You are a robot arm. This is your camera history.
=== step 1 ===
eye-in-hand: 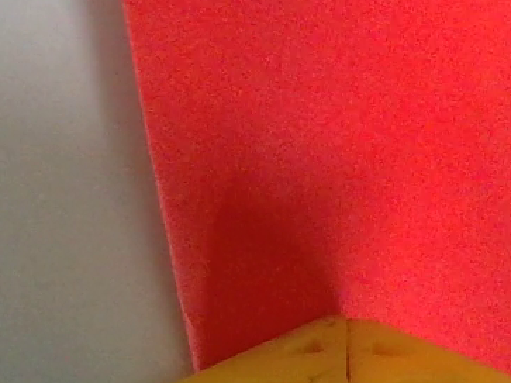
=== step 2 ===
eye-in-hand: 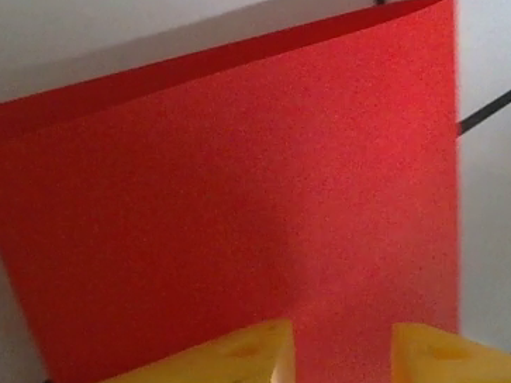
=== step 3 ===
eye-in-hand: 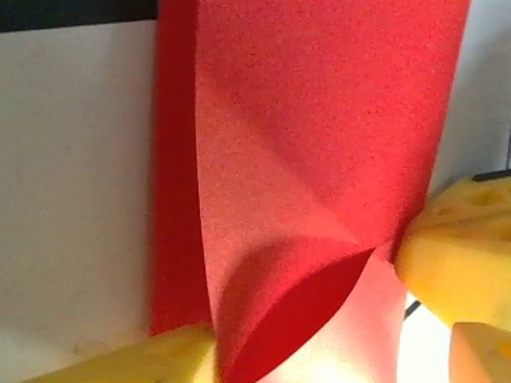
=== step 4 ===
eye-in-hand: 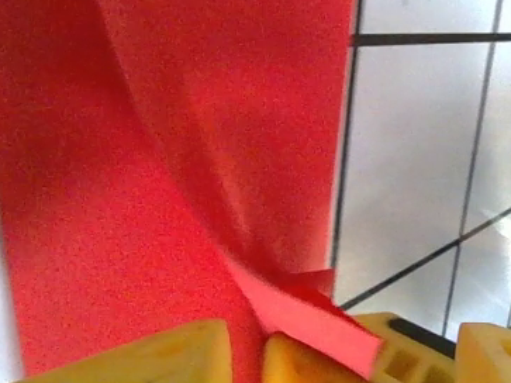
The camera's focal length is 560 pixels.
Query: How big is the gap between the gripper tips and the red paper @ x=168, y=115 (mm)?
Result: approx 67 millimeters
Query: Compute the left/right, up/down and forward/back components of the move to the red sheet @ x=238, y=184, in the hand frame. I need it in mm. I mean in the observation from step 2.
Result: 17 millimeters left, 26 millimeters up and 9 millimeters forward in the hand's frame.
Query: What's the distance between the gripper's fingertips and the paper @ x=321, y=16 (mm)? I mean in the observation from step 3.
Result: About 60 millimeters straight-line.
